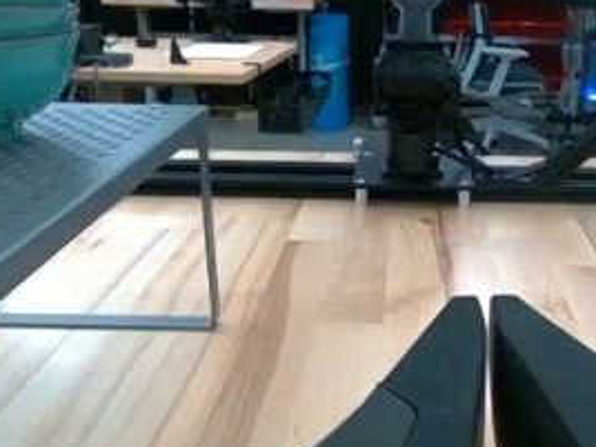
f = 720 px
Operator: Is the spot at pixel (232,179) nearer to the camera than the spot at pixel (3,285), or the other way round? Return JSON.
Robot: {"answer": "spot at pixel (3,285)"}
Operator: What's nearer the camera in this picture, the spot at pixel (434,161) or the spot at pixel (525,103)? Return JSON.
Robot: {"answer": "spot at pixel (434,161)"}
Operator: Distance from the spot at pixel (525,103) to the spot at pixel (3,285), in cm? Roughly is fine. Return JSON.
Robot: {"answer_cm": 369}
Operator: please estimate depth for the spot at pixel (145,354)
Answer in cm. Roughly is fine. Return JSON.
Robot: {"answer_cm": 49}
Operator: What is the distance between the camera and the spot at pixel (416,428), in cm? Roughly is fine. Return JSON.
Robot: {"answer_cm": 7}
